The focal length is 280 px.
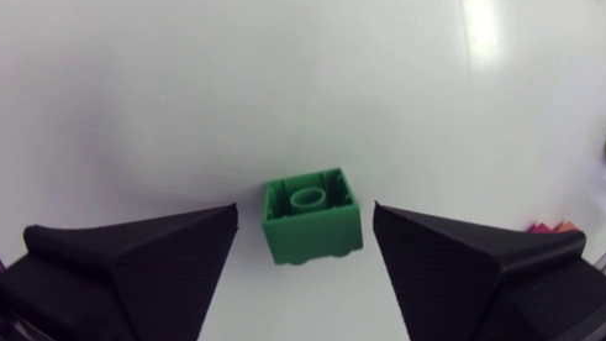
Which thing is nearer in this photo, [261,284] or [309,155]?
[309,155]

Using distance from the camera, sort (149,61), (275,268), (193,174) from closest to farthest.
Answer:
(149,61) → (193,174) → (275,268)

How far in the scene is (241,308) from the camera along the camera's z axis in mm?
149

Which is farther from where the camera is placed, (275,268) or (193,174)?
(275,268)

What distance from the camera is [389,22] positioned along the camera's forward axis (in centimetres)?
9.3

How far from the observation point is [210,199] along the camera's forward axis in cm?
11.9

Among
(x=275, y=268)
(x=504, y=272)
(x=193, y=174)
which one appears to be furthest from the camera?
(x=275, y=268)

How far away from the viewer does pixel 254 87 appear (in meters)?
0.10

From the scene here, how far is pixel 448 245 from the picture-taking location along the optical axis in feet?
0.19

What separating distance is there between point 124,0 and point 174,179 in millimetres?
81

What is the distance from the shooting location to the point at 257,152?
0.11 metres

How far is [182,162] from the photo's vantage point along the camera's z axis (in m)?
0.11

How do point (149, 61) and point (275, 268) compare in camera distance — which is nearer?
point (149, 61)

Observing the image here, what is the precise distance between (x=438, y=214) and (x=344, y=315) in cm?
8.4

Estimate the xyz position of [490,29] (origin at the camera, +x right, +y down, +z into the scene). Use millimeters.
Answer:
(85, -61, 93)

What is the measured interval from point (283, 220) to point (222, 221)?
0.83 inches

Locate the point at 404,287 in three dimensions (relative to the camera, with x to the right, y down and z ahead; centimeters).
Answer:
(3.2, 3.8, 8.0)

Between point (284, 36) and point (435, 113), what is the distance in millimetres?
70

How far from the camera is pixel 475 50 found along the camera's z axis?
0.10 metres

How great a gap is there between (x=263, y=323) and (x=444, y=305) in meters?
0.13

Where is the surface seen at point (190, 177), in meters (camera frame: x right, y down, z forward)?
(-0.048, 0.004, 0.114)

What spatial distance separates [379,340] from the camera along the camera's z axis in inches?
6.80

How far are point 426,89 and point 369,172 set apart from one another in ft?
0.14
